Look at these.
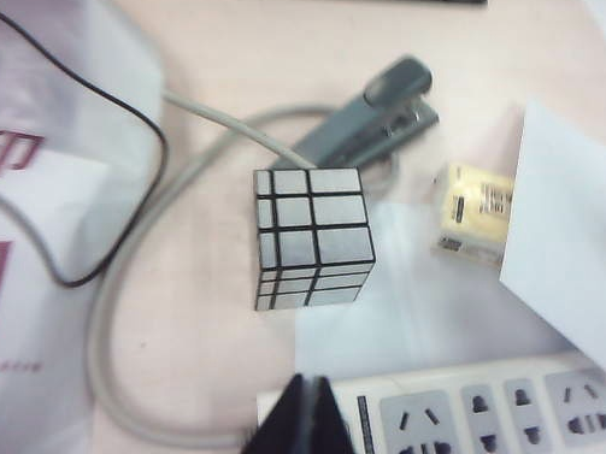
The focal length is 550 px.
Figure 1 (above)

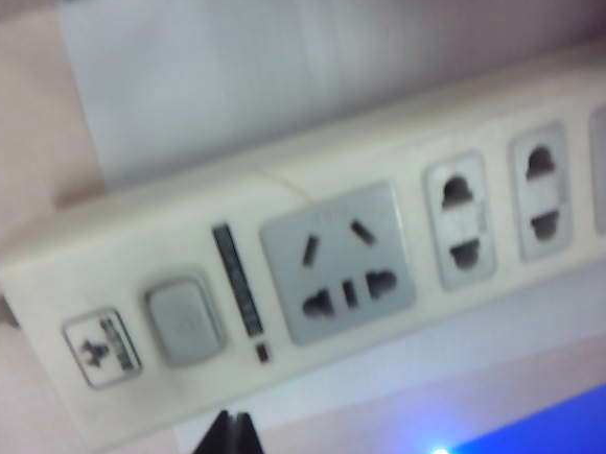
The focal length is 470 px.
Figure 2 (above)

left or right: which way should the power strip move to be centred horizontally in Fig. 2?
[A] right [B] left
[A] right
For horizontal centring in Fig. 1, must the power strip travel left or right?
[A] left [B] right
[A] left
